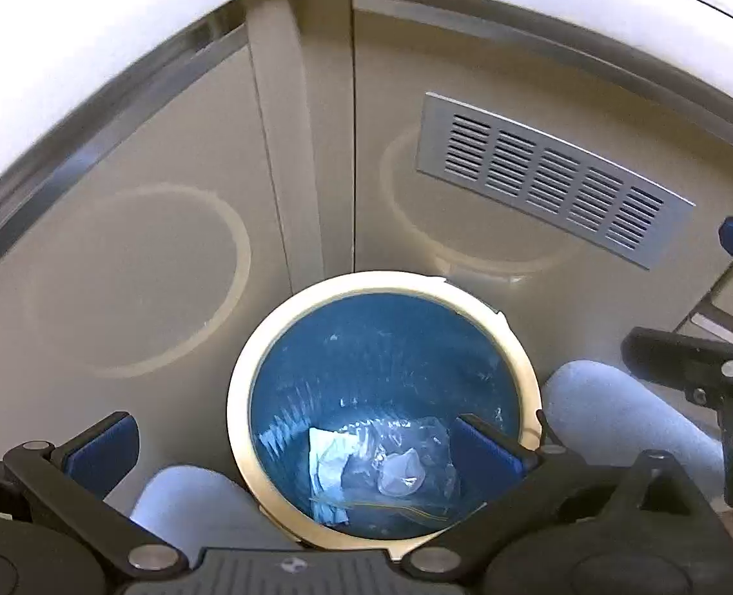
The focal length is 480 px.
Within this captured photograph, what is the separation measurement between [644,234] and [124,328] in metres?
0.44

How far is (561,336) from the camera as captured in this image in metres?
0.54

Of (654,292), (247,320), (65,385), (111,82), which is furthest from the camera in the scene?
(247,320)

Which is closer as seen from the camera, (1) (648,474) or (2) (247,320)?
(1) (648,474)

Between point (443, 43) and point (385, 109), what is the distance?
0.10 m

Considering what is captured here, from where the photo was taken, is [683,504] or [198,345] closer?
[683,504]

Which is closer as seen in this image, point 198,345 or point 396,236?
point 198,345

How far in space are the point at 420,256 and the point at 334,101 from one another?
8.10 inches

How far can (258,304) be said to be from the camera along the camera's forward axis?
530 millimetres

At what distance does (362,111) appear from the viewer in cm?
43.2

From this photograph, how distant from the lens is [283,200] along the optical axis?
492 millimetres

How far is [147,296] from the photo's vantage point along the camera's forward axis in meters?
0.35

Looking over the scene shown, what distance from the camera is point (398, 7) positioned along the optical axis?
31.0 centimetres

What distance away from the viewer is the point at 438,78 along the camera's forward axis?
367mm

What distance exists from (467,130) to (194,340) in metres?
0.31

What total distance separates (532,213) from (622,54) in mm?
190

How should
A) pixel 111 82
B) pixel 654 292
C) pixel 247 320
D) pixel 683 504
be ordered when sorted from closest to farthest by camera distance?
pixel 683 504 → pixel 111 82 → pixel 654 292 → pixel 247 320

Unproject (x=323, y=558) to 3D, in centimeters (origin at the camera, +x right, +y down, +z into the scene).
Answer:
(-0.5, 3.6, 6.0)

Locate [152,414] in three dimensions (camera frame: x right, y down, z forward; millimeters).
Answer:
(-194, 108, 404)

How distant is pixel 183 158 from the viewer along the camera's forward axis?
325mm

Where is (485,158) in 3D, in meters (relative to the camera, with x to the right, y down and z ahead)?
(0.108, -0.123, 0.411)

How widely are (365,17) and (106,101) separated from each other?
218mm

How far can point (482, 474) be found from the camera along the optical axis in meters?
0.12
